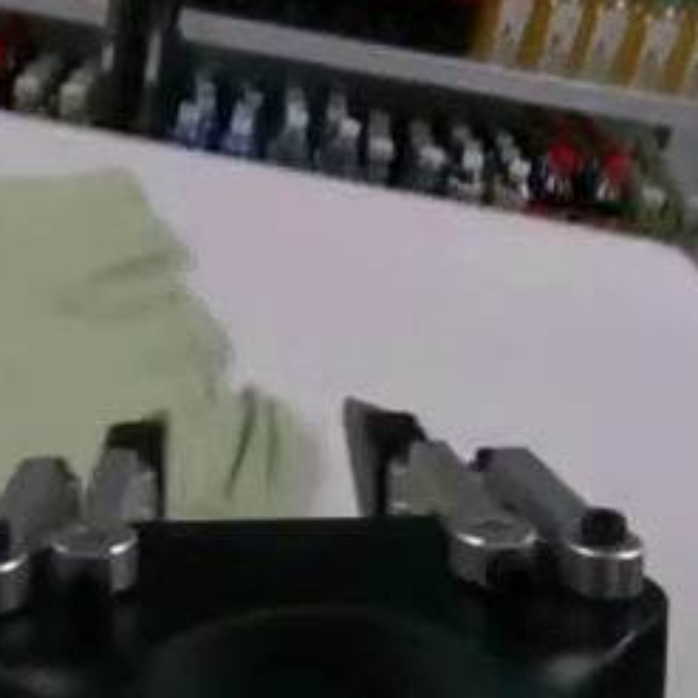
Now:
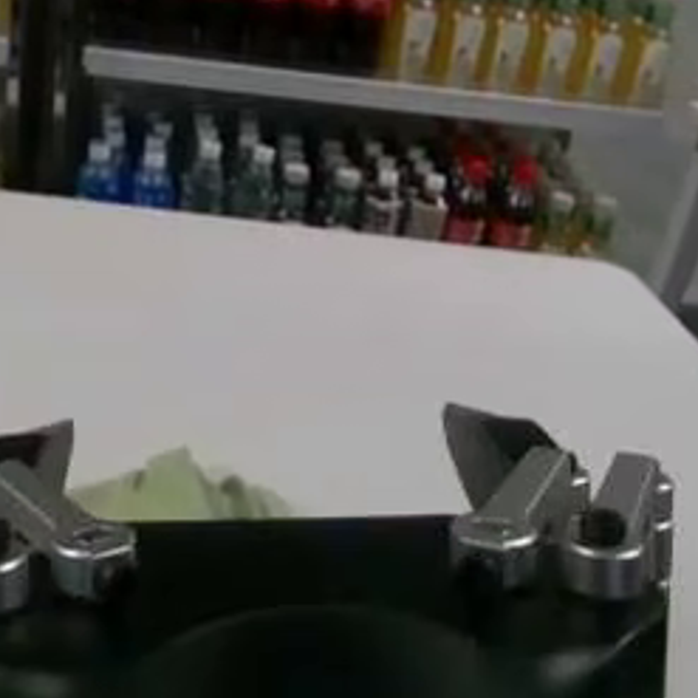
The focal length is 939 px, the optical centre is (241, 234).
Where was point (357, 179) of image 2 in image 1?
[441, 160]
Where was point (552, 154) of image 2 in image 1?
[648, 150]
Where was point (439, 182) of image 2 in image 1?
[524, 168]
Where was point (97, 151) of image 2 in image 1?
[187, 113]
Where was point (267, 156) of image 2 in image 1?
[353, 131]
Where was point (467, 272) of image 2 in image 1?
[514, 239]
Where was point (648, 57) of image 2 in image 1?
out of view
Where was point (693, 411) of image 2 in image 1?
out of view
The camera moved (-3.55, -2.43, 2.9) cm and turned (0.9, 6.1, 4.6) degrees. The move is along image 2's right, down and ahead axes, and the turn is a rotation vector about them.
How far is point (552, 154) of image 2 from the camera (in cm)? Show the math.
Same point in image 1: (648, 150)
Lens distortion: small
Without the rotation = (648, 150) rotated by (-0.9, -6.1, -4.6) degrees = (527, 141)
Shift in x = 527 - 552 = -25 px
Pixels from centre = 527 - 241 = 286 px
Depth = (focal length × move right - pixels from centre × move ahead) / shift = (939 × (-3.55) - 286 × 2.9) / (-25) = (-3333.45 - 829.4) / (-25) = -4162.85 / (-25) = 166.5 cm
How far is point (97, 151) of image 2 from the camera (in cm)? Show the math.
Same point in image 1: (187, 113)
Lens distortion: small
Without the rotation = (187, 113) rotated by (-0.9, -6.1, -4.6) degrees = (77, 135)
Shift in x = 77 - 97 = -20 px
Pixels from centre = 77 - 241 = -164 px
Depth = (focal length × move right - pixels from centre × move ahead) / shift = (939 × (-3.55) - (-164) × 2.9) / (-20) = (-3333.45 - (-475.6)) / (-20) = -2857.85 / (-20) = 142.9 cm
